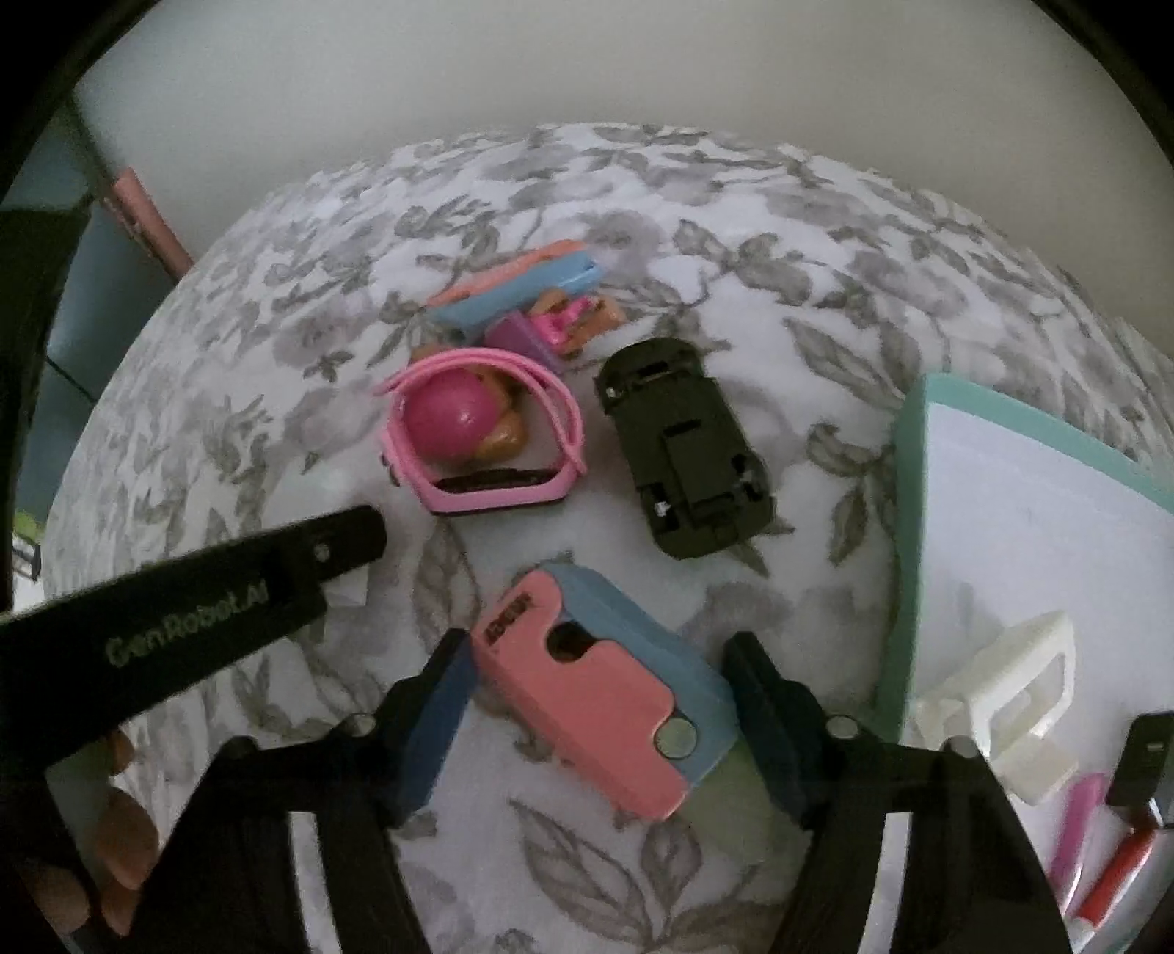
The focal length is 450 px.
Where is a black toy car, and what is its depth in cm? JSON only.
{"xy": [683, 448], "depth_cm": 12.2}
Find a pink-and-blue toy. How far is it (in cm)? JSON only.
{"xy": [602, 690], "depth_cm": 10.4}
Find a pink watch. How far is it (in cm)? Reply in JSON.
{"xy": [504, 497], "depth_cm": 13.5}
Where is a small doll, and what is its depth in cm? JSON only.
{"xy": [566, 323], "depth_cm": 13.9}
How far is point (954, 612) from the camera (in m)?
0.11
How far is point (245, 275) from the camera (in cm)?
30.4
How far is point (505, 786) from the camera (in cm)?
11.7
